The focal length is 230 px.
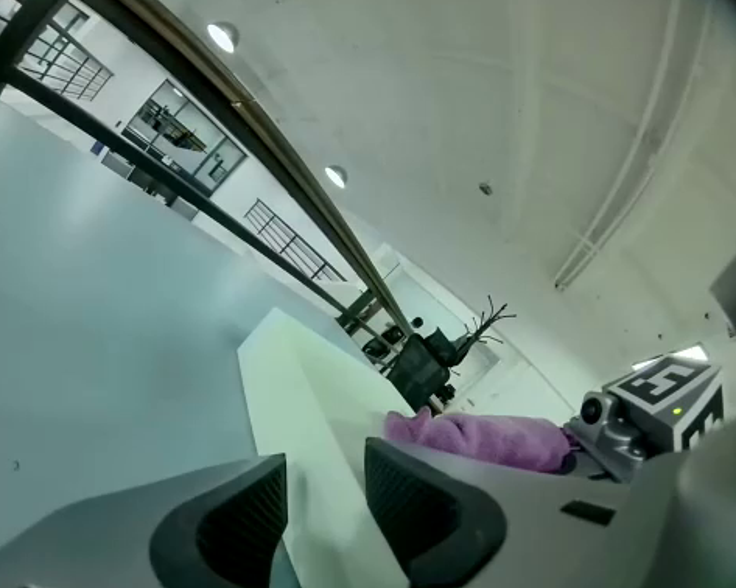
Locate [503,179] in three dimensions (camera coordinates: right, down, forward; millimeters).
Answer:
(1991, -1698, 3187)

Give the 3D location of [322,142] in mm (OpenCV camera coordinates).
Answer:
(-901, -3408, 4822)

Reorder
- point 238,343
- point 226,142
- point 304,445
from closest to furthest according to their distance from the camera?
1. point 304,445
2. point 238,343
3. point 226,142

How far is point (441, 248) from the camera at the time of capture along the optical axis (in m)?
4.918

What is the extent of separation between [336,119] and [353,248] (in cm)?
458.6

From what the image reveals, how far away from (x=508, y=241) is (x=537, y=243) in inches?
19.58

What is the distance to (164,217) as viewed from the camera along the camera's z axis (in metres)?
0.293

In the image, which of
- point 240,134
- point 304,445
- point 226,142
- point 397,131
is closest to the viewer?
point 304,445

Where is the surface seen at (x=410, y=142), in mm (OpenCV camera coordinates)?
(746, -2540, 3704)

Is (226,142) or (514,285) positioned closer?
(514,285)

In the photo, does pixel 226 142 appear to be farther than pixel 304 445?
Yes

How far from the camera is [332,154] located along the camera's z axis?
16.258 feet

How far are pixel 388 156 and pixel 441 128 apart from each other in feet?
3.970

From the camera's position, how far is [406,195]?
4588 mm

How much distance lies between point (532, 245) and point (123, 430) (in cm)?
454.8

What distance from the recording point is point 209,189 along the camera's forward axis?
17.442 ft

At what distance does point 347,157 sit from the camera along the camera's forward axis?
478.2cm

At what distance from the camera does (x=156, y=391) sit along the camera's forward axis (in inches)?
3.59

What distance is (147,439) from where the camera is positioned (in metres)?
0.066

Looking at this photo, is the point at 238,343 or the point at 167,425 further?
the point at 238,343

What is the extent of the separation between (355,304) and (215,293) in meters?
1.013

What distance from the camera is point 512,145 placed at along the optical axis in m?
2.747

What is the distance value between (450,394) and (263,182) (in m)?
6.755
